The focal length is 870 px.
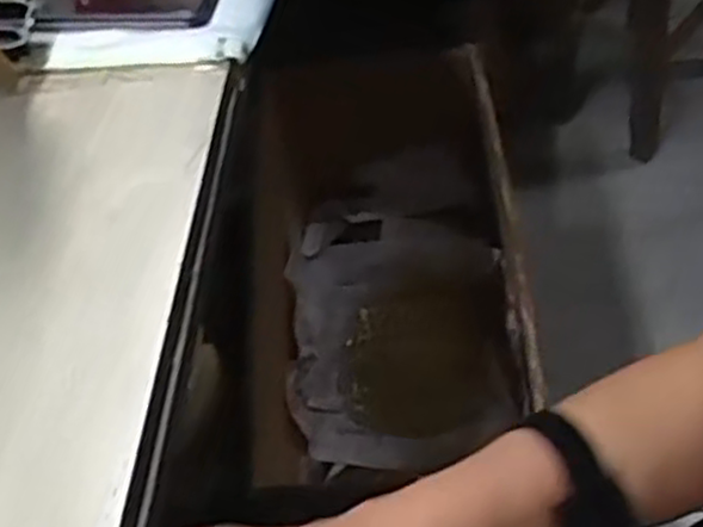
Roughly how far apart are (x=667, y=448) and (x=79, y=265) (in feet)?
1.272

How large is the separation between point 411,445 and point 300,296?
0.885 ft

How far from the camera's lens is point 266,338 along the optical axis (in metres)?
1.093

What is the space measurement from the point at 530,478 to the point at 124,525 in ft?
0.740

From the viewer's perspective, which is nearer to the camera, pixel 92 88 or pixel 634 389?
pixel 634 389

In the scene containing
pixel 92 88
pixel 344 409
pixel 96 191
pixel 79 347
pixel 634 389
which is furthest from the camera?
pixel 344 409

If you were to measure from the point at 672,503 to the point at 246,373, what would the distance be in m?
0.686

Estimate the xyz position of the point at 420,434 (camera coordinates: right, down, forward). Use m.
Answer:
(0.096, 0.236, 1.194)

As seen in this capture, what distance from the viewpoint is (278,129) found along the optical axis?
1396mm

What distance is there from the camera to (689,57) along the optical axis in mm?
1710

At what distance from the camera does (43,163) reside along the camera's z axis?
2.084 ft

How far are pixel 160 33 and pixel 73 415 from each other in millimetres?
343

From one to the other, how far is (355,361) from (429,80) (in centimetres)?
41.6

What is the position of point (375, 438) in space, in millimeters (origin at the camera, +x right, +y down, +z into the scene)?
(32, 233, 1154)

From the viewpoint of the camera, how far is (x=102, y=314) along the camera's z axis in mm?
556

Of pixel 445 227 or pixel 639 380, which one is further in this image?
pixel 445 227

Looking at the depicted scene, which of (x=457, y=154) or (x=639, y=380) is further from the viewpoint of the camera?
(x=457, y=154)

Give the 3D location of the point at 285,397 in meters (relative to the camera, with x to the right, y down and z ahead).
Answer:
(-0.081, 0.167, 1.080)

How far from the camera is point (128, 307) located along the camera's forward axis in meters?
0.556

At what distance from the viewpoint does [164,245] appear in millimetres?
574

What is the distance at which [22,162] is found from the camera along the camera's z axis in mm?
638

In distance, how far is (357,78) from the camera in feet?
4.134

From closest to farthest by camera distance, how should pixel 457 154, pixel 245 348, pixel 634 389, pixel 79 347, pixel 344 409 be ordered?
1. pixel 634 389
2. pixel 79 347
3. pixel 245 348
4. pixel 344 409
5. pixel 457 154
